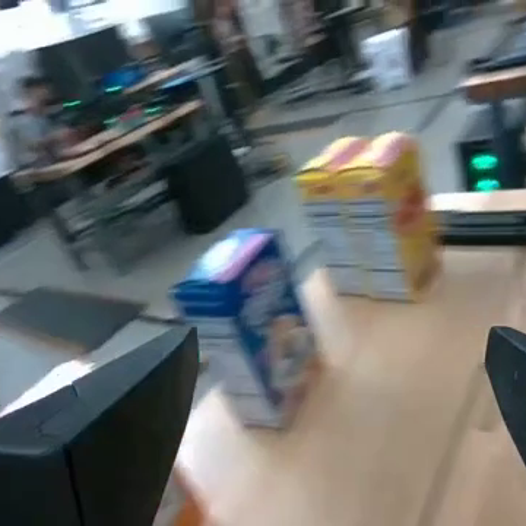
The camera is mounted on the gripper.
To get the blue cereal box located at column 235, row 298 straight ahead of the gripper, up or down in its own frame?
Go down.
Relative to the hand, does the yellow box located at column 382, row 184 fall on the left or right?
I'm going with right.
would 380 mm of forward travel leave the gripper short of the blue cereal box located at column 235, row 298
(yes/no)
No
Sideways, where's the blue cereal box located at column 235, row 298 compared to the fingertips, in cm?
That's 5.1 cm to the left.
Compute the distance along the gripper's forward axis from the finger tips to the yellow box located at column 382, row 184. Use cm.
25.4 cm more.
